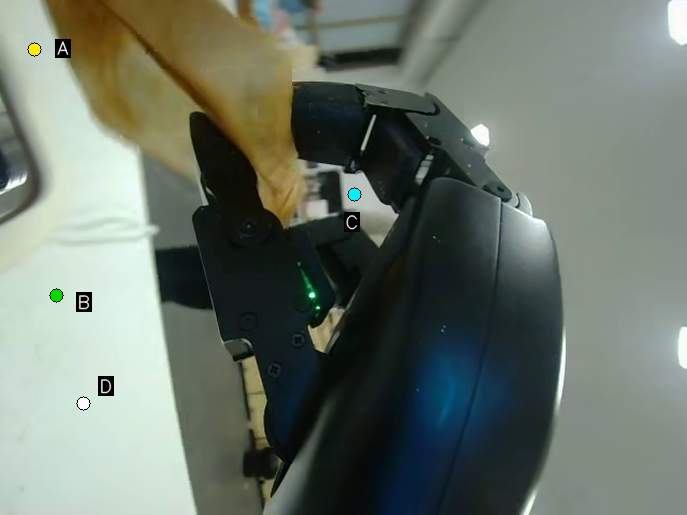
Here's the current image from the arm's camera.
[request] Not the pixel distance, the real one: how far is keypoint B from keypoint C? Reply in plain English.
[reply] I'd say 3.716 meters.
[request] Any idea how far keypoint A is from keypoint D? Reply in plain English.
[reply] I get 0.371 meters.
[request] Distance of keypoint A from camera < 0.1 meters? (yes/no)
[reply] No
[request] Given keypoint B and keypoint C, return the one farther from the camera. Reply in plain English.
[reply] It would be keypoint C.
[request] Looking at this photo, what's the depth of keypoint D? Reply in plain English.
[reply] About 0.347 meters from the camera.
